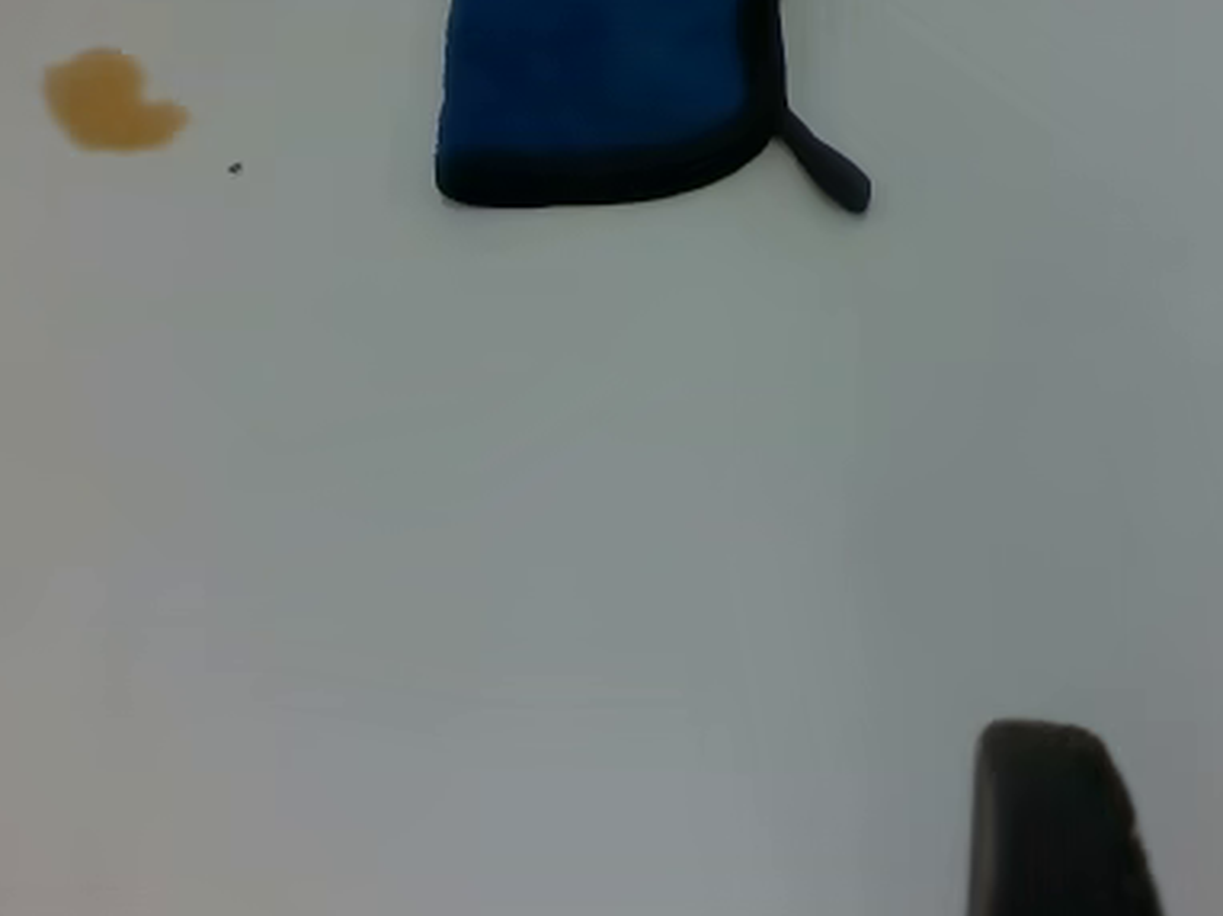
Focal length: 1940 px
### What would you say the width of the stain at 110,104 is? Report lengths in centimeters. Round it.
3 centimeters.

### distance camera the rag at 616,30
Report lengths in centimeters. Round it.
60 centimeters.

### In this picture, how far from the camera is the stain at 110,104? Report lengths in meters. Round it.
0.62 meters.

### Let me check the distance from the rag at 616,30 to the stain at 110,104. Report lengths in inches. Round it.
6 inches.

